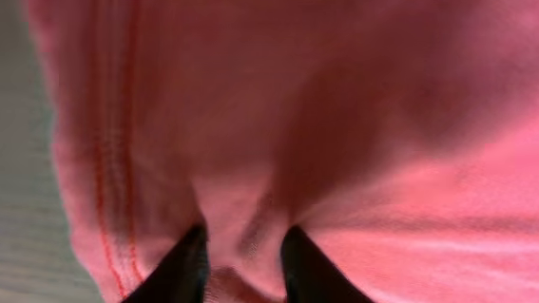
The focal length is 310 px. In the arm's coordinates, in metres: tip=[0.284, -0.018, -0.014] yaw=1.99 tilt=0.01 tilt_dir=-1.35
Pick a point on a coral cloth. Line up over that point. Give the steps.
Coral cloth: pixel (305, 93)
Going straight down, the gripper lands at: (241, 229)
Error right in the picture: about 0.017 m
Error up in the picture: about 0.044 m
Picture right, in the arm's axes = (cos(yaw), sin(yaw)) = (cos(1.99), sin(1.99)) = (-0.407, 0.913)
Picture up, in the arm's axes = (-sin(yaw), cos(yaw)) = (-0.913, -0.407)
Move = error right * picture right + error up * picture up = 0.017 * (-0.407, 0.913) + 0.044 * (-0.913, -0.407) = (-0.047, -0.002) m
Goal = tip + move = (0.284, -0.018) + (-0.047, -0.002) = (0.237, -0.020) m
Length of the move = sqrt((-0.047)^2 + (-0.002)^2) = 0.047 m
Lined up before moving (within 0.02 m)? 0.047 >= 0.02, so no
